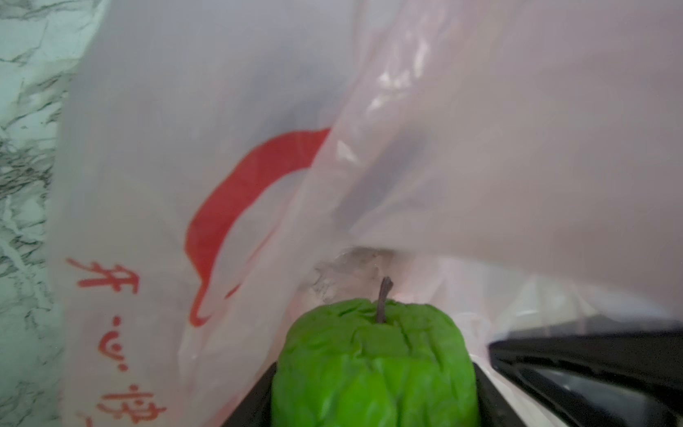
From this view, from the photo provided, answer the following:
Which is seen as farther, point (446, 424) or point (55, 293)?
point (55, 293)

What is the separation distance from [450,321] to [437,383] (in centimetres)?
1.9

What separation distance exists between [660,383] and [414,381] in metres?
0.086

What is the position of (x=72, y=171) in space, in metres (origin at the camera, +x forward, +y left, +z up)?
(0.197, 0.173, 0.025)

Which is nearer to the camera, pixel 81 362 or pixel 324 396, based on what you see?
pixel 324 396

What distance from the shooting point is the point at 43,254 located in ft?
0.603

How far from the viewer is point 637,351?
0.084 m

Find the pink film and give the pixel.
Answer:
(179, 182)

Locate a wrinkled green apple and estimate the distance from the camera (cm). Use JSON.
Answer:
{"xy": [374, 374], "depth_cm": 6.5}

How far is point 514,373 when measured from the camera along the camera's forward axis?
0.406 ft

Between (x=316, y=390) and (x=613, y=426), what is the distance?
0.403ft

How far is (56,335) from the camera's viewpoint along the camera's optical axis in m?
0.177

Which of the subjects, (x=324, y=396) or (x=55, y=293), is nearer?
(x=324, y=396)

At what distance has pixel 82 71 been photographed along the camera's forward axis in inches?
8.42

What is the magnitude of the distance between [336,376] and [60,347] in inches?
7.83

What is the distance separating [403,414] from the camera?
0.207 feet

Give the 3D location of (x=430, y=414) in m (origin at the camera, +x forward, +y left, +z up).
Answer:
(0.063, -0.021, -0.045)

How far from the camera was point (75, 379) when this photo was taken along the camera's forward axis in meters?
0.171

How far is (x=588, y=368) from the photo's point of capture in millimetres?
99
